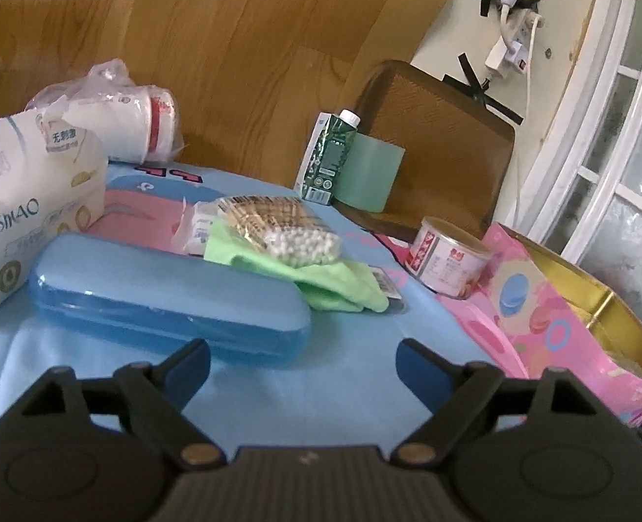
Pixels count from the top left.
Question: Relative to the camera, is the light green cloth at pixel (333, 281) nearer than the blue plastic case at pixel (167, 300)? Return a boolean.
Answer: False

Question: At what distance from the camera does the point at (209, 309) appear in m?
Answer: 0.158

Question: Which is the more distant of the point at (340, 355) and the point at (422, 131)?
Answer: point at (422, 131)

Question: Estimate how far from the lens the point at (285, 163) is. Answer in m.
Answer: 0.527

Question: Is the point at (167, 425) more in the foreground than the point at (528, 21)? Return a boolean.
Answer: True

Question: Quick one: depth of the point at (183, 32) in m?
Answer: 0.378

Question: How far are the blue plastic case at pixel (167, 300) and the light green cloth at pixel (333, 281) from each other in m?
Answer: 0.114

